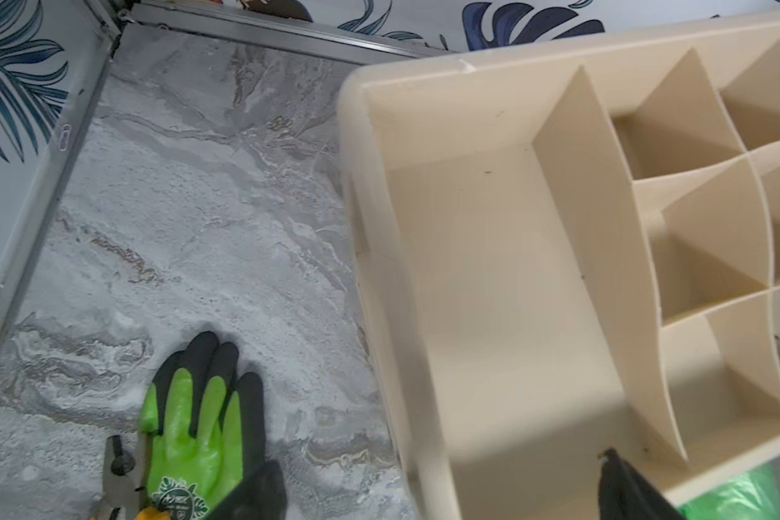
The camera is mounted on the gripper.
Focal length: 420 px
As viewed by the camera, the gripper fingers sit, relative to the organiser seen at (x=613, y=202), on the left.
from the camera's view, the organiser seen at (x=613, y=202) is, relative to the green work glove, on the right.
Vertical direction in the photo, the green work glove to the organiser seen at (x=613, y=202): up.
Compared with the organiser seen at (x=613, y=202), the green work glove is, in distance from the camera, farther.
